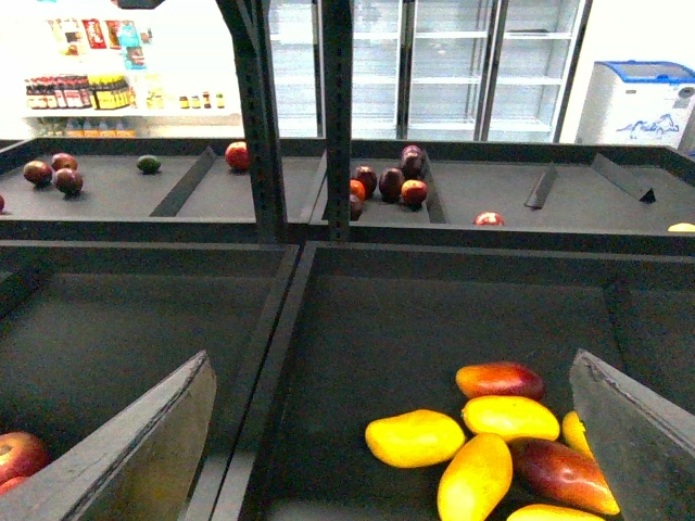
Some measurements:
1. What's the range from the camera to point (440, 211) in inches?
44.0 inches
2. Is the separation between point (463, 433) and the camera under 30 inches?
Yes
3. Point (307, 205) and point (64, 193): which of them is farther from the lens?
Point (64, 193)
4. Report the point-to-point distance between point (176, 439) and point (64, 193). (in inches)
61.8 inches
